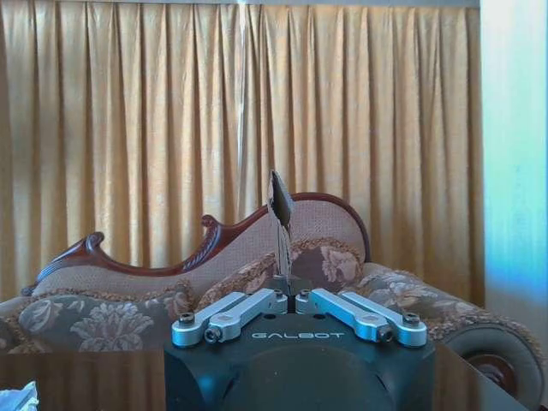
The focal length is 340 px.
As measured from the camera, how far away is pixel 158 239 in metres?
2.18

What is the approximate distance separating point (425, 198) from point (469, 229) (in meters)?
0.37

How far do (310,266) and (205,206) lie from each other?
1020 mm

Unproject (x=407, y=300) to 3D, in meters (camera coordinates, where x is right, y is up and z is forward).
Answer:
(0.437, -0.301, 1.074)

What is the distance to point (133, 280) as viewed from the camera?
1610mm

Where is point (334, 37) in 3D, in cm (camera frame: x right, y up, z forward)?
(43.3, 117.0, 228.9)

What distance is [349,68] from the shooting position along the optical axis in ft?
7.54

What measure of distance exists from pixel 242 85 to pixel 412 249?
1.59 metres

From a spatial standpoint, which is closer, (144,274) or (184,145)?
(144,274)

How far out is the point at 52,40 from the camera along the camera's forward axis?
84.25 inches

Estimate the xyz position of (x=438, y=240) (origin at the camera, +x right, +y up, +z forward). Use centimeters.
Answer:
(116.3, -22.7, 231.7)

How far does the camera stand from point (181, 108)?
220.7 cm

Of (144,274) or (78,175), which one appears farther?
(78,175)

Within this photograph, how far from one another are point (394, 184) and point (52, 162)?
2.28m

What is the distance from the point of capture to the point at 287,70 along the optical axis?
226.6 centimetres

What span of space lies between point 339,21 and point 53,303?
2.34 meters

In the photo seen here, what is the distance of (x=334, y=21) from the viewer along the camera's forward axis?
2.29 m

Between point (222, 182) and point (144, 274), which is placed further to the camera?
point (222, 182)

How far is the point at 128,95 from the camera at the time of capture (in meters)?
2.17

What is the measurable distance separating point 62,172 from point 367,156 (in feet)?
6.66

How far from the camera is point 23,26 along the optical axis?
213.5 centimetres
